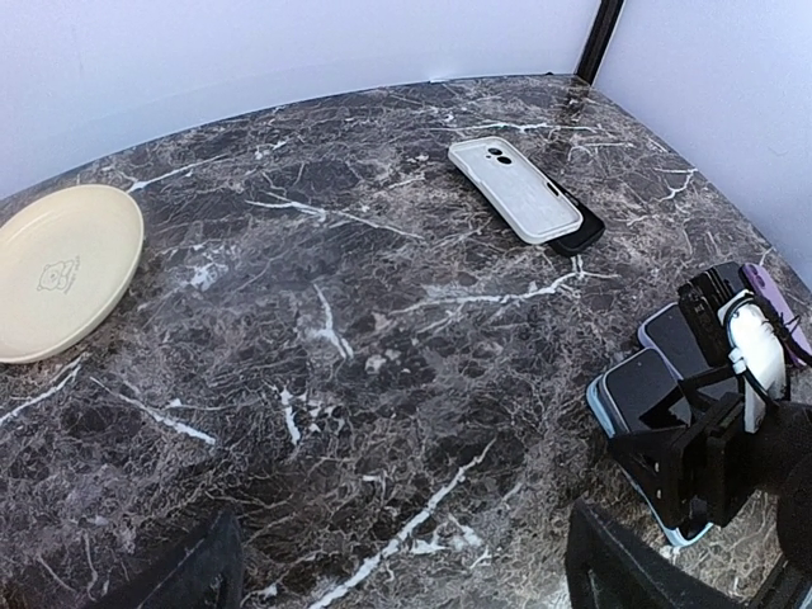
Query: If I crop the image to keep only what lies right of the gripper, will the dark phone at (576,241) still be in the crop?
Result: Yes.
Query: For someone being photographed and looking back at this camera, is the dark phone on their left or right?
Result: Left.
